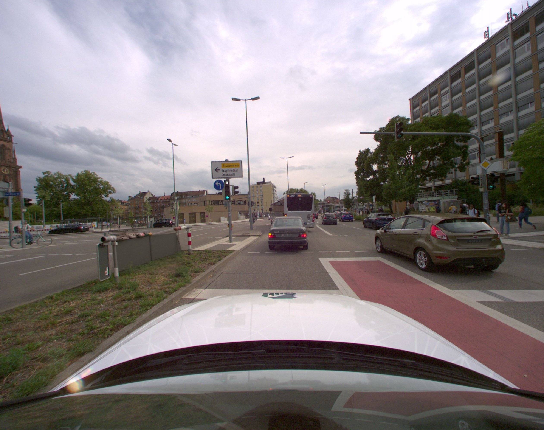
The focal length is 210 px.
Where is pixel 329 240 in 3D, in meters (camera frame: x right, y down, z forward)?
(3.28, 1.41, 11.78)

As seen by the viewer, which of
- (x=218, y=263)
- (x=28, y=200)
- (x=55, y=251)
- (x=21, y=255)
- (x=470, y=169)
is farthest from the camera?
(x=470, y=169)

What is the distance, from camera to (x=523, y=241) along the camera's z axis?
8571mm

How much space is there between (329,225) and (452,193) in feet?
89.5

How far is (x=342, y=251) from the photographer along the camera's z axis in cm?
827

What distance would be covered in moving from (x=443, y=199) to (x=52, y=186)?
108457mm

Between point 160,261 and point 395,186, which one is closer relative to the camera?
point 160,261

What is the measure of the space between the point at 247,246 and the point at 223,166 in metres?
4.61

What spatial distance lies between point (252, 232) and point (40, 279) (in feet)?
39.2

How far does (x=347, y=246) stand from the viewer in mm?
9261

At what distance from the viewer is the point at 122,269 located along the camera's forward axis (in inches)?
190

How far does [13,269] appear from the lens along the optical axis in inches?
275

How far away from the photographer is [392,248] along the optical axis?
681 centimetres

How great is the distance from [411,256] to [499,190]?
3948 cm

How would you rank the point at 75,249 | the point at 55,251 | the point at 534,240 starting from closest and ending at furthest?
the point at 534,240 → the point at 55,251 → the point at 75,249

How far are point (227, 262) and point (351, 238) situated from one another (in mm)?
8001

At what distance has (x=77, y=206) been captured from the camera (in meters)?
75.2

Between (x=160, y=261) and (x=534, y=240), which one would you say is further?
(x=534, y=240)

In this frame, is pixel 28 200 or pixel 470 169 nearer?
pixel 28 200

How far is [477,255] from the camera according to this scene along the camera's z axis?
430cm

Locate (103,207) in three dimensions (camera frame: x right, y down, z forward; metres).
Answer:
(-62.18, -2.91, 78.42)

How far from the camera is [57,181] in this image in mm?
73436

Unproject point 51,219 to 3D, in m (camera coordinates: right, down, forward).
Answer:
(-74.21, 1.47, 72.22)
